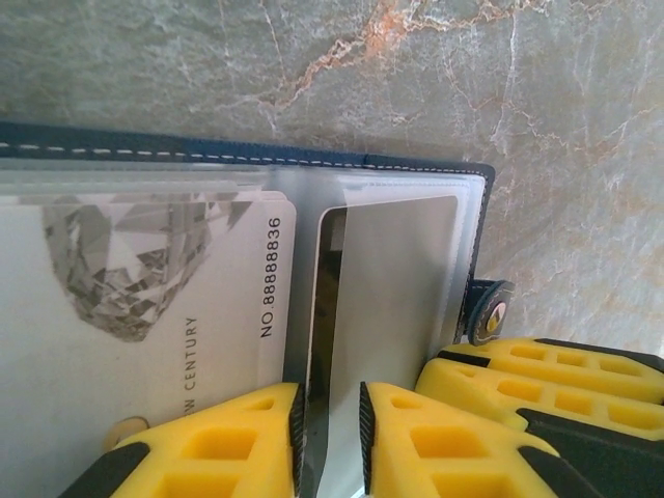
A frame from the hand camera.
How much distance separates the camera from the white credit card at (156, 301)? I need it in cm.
6.6
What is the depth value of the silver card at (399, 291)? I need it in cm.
11.2
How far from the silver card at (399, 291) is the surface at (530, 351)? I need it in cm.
5.5
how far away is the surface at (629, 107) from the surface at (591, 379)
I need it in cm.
18.3
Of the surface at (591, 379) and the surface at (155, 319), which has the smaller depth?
surface at (155, 319)
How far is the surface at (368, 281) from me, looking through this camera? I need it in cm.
10.1
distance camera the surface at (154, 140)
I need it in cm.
6.9
